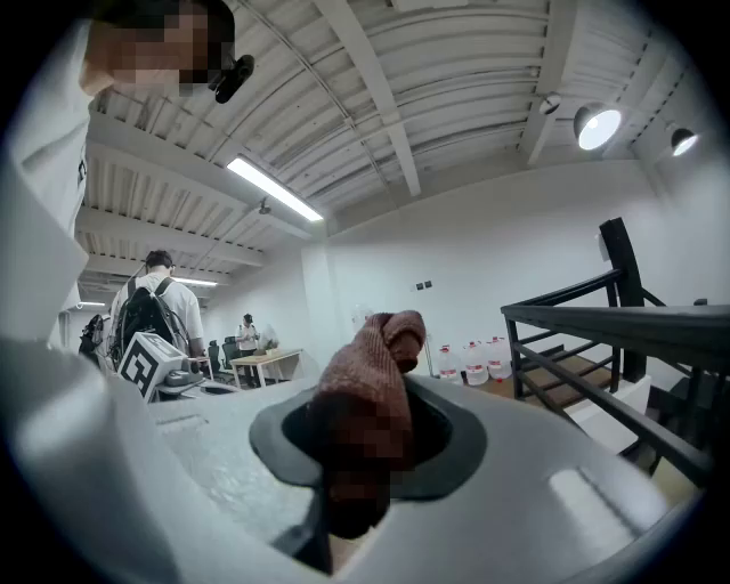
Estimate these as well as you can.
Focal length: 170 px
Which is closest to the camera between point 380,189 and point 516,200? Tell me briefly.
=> That's point 516,200.
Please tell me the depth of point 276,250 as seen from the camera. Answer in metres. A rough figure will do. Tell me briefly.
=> Roughly 3.2 meters.
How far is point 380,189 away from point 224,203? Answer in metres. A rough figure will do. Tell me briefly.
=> It comes to 1.9 meters.
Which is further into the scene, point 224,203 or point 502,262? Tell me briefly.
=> Point 502,262, by depth.
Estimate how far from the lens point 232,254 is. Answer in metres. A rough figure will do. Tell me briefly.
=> Approximately 2.7 meters.
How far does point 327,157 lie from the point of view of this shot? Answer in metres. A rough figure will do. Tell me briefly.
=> I'd say 1.5 meters.
